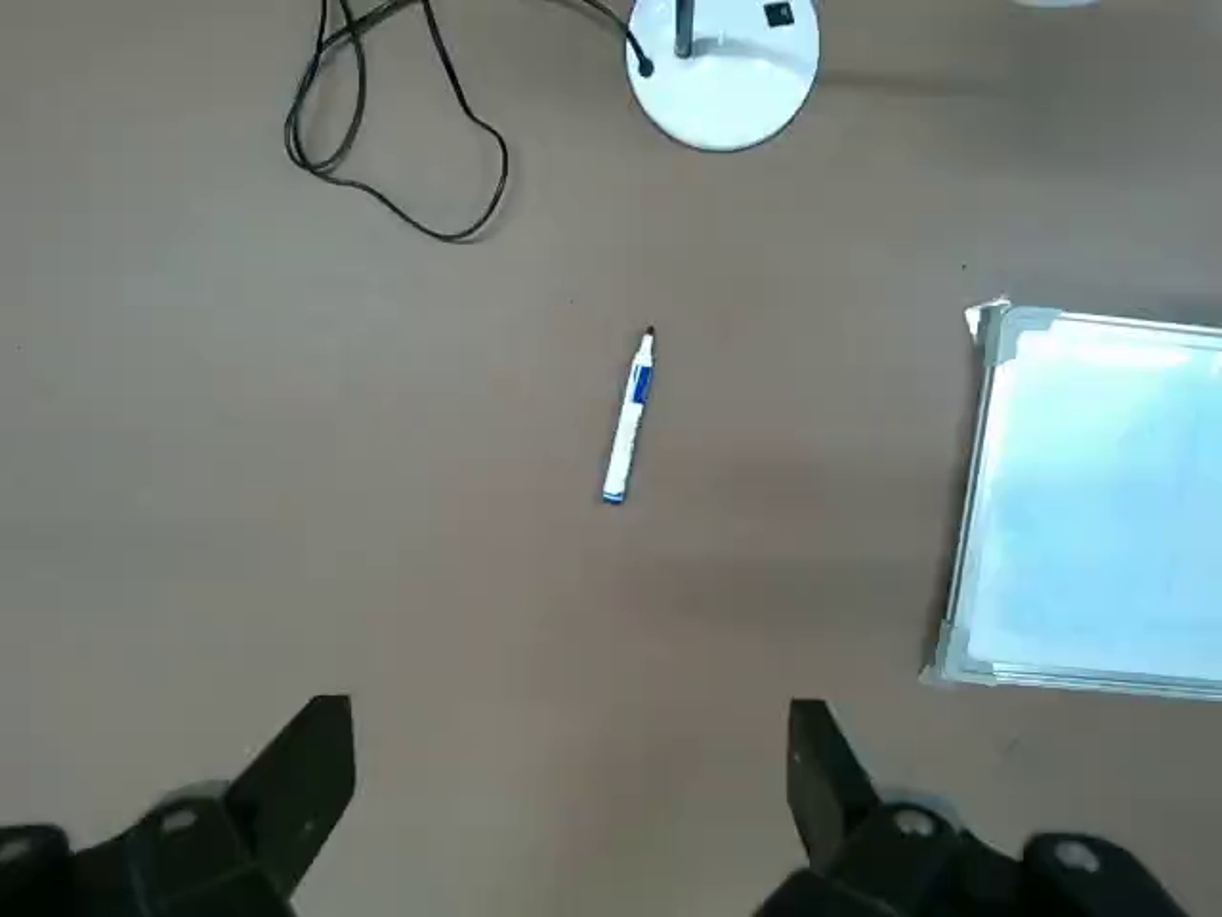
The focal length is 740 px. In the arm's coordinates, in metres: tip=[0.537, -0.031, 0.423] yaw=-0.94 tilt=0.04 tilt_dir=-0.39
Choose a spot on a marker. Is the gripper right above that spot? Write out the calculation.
Marker: at (629, 413)
Spot straight below the gripper: (594, 477)
Offset right in the picture ≈ 0.026 m
Offset up in the picture ≈ 0.049 m
Picture right, in the arm's axes = (cos(yaw), sin(yaw)) = (cos(-0.94), sin(-0.94)) = (0.590, -0.808)
Picture up, in the arm's axes = (-sin(yaw), cos(yaw)) = (0.808, 0.590)
Move = offset right × picture right + offset up × picture up = 0.026 × (0.590, -0.808) + 0.049 × (0.808, 0.590) = (0.055, 0.008) m
Goal = tip + move = (0.537, -0.031) + (0.055, 0.008) = (0.592, -0.023) m
Distance to move = √(0.055² + 0.008²) = 0.056 m
Lined up (within 0.02 m)? 0.056 ≥ 0.02, so no
